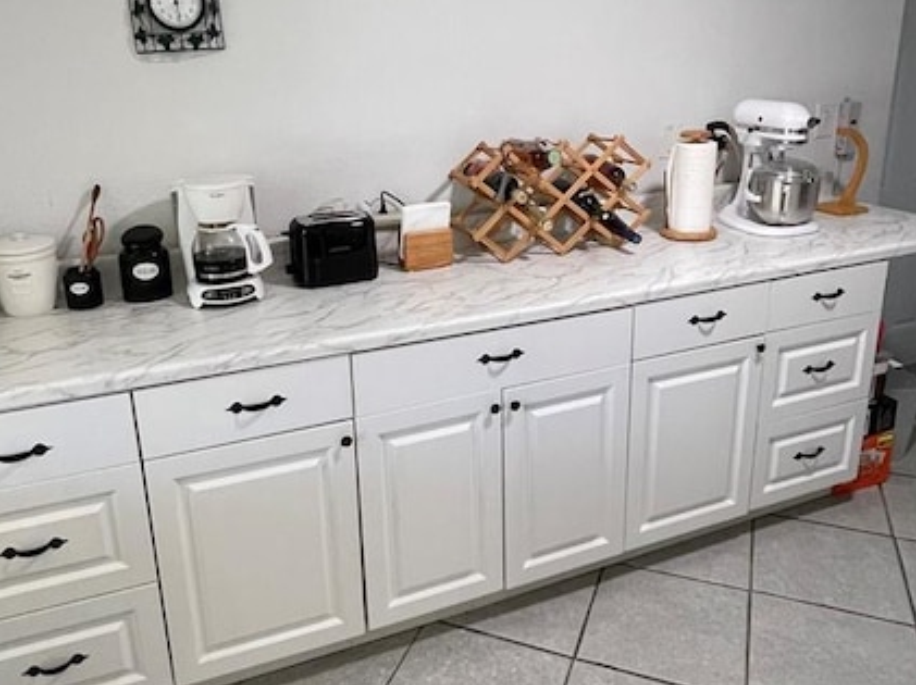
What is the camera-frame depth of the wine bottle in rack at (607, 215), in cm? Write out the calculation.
Edge pixels: (578, 193), (638, 245)
Actual size parallel to the image plane: about 24.6 cm
Size in the image = sqrt((638 - 578)^2 + (245 - 193)^2) = 79 px
Focal length: about 770 px
Distance = focal length * actual size / size in the image = 770 * 24.6 / 79 = 239.8 cm
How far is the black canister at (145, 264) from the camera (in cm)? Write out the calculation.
Edge pixels: (141, 224), (148, 303)
Actual size parallel to the image plane: about 20.0 cm
Size in the image = sqrt((148 - 141)^2 + (303 - 224)^2) = 79 px
Distance = focal length * actual size / size in the image = 770 * 20.0 / 79 = 194.9 cm
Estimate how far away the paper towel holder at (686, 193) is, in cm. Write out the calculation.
Edge pixels: (693, 129), (689, 243)
Actual size parallel to the image plane: about 35.9 cm
Size in the image = sqrt((693 - 689)^2 + (243 - 129)^2) = 114 px
Distance = focal length * actual size / size in the image = 770 * 35.9 / 114 = 242.5 cm
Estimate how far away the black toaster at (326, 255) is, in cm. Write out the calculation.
Edge pixels: (288, 251), (377, 251)
Actual size parallel to the image plane: about 23.7 cm
Size in the image = 377 - 288 = 89 px
Distance = focal length * actual size / size in the image = 770 * 23.7 / 89 = 205.0 cm
